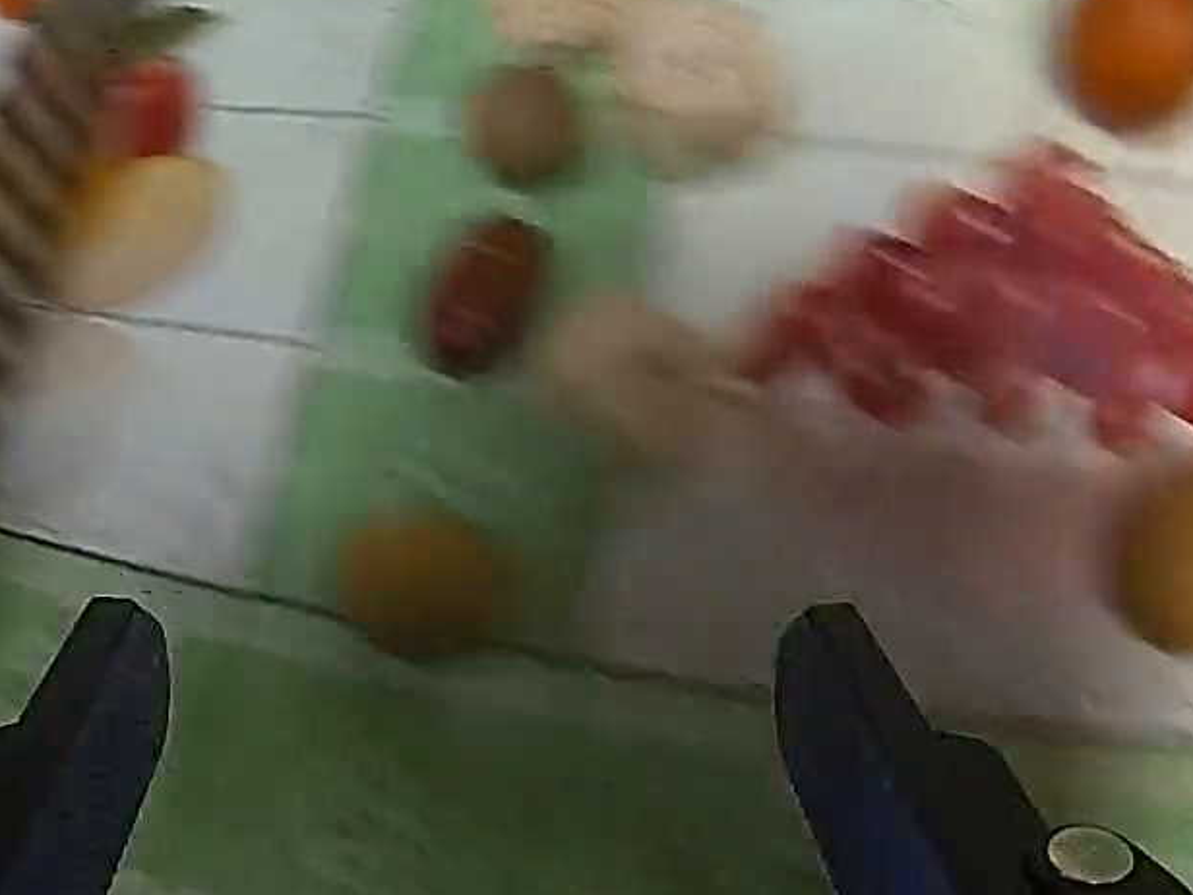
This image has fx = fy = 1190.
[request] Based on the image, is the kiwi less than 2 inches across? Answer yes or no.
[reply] Yes
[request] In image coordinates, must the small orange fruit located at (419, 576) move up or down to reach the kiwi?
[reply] Up
